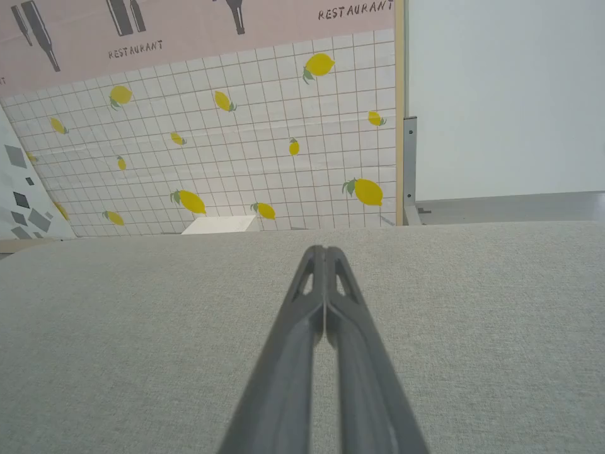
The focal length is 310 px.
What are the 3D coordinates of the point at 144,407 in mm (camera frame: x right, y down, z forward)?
(-120, 137, 236)

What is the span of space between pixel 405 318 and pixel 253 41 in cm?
74.2

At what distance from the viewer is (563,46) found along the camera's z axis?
0.744m

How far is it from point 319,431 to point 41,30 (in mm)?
1171

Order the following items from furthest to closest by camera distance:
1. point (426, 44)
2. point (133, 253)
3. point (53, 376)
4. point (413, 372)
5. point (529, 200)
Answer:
point (529, 200)
point (426, 44)
point (133, 253)
point (53, 376)
point (413, 372)

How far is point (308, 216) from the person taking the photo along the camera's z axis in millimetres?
961

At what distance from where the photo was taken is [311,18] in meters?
0.697

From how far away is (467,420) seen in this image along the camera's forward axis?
0.195 m

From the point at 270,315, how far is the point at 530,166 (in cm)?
97.5

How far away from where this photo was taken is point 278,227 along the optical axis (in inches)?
39.51

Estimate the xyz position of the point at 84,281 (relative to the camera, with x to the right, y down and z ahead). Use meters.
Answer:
(-0.288, 0.072, 0.415)

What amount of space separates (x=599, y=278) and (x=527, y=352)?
0.133 metres

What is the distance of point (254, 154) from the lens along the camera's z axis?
89.4 centimetres

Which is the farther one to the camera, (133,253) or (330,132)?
(330,132)

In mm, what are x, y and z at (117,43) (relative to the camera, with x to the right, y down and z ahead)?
(-486, -484, 809)

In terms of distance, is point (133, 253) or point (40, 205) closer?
point (133, 253)

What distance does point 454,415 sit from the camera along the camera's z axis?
0.654 feet

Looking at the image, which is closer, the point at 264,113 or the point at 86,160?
the point at 264,113

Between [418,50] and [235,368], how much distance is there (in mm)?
899

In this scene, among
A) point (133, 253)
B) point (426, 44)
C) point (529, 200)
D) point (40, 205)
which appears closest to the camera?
point (133, 253)

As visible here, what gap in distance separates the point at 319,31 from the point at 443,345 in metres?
0.720

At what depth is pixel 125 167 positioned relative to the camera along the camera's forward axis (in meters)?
1.010

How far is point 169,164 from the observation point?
38.24 inches
